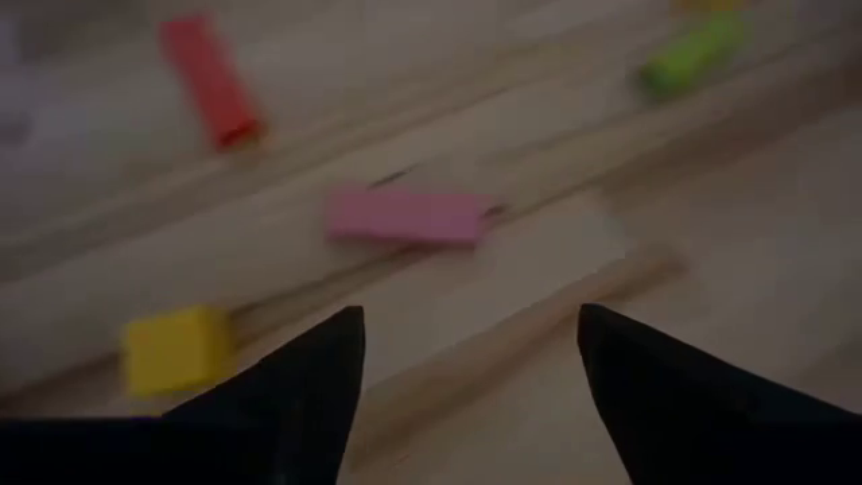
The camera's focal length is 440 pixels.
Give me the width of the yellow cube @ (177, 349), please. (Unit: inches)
1.2 in
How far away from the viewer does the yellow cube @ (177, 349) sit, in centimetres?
17.2 cm
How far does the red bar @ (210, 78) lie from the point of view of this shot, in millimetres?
223 mm
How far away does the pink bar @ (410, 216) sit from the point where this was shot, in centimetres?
21.4 cm
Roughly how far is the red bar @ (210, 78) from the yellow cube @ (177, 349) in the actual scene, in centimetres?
13.8 cm
